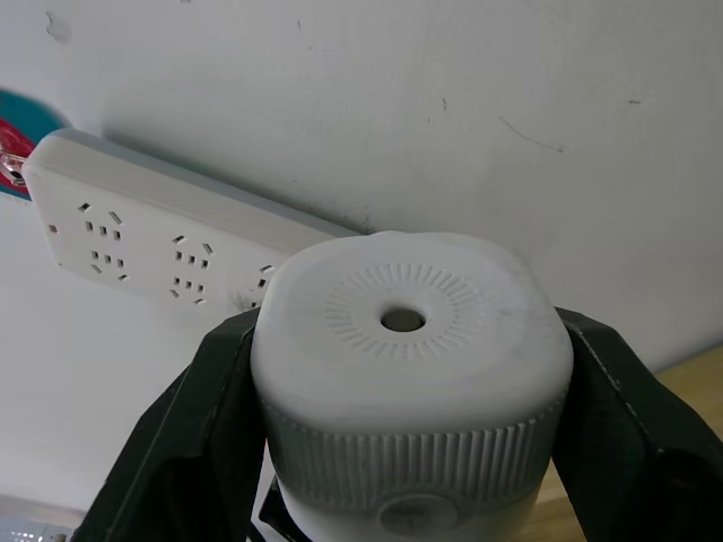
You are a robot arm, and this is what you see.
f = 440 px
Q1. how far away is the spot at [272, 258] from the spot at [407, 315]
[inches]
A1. 4.8 in

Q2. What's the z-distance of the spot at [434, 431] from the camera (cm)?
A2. 6.4 cm

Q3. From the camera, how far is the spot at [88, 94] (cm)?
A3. 19.6 cm

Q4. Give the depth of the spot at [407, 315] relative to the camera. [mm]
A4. 86 mm

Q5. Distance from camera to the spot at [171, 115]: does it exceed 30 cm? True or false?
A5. false

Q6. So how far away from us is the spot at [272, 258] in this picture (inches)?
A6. 7.7 in

